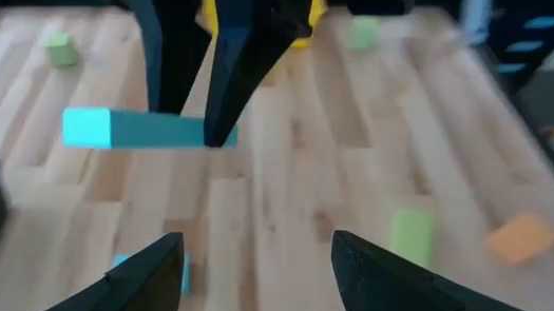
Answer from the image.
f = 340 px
Lowering the maximum range of a depth filter until one of the small orange block seen at (528,235) or the small teal block seen at (98,128) is dropped, which goes first?
the small orange block
If a tool must reach the small orange block seen at (528,235) from the side not facing the small teal block seen at (98,128), is that left or right, from the camera's view?
right
If the picture were rotated 90 degrees clockwise, would the small orange block seen at (528,235) appear above or below the small teal block seen at (98,128)?
below
